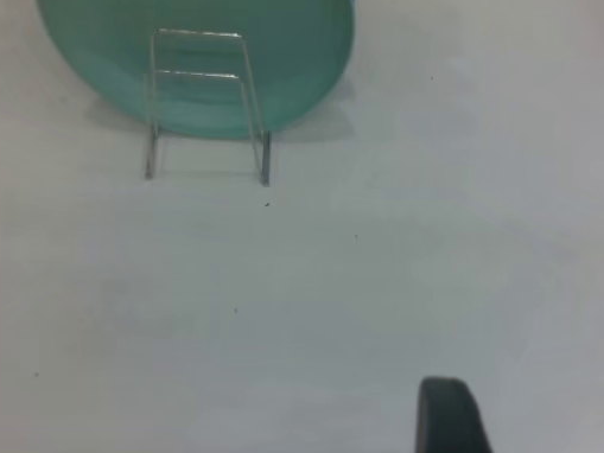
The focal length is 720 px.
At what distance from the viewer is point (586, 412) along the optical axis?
0.44m

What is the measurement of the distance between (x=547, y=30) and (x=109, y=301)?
1.406ft

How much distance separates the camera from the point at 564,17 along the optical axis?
0.64 m

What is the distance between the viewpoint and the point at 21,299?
472 mm

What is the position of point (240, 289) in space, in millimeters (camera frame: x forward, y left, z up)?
(480, 41, -42)

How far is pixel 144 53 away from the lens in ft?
1.75

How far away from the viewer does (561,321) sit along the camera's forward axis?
474 millimetres

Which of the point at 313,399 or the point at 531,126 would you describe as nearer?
the point at 313,399

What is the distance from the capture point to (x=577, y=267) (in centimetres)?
49.7

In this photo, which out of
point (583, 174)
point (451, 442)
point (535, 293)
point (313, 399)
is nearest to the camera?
point (451, 442)

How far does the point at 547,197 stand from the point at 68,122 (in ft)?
1.19

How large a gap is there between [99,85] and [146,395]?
0.23 meters

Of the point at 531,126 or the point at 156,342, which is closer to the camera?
the point at 156,342

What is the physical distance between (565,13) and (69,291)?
0.47 metres

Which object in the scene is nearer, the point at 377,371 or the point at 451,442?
the point at 451,442

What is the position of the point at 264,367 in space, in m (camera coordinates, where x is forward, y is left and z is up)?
(0.450, 0.024, -0.088)

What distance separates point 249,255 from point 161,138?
12.5 cm

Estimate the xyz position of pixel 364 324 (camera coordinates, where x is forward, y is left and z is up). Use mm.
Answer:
(468, -41, -64)

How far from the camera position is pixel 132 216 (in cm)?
51.0

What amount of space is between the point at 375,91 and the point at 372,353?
228 millimetres

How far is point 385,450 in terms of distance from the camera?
42.3cm

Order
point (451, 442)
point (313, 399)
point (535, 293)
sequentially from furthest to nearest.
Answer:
point (535, 293) → point (313, 399) → point (451, 442)

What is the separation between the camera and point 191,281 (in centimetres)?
48.2
